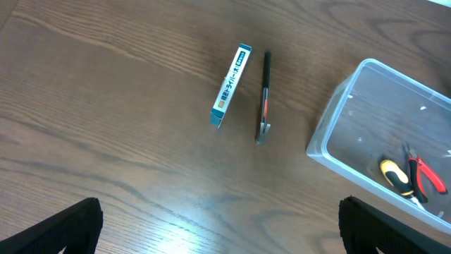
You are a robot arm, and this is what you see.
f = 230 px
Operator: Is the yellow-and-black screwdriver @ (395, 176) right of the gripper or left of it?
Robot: Right
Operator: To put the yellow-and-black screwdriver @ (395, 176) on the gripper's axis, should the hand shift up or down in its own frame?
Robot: Down
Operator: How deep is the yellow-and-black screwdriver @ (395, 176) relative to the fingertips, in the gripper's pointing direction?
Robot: About 26.3 centimetres
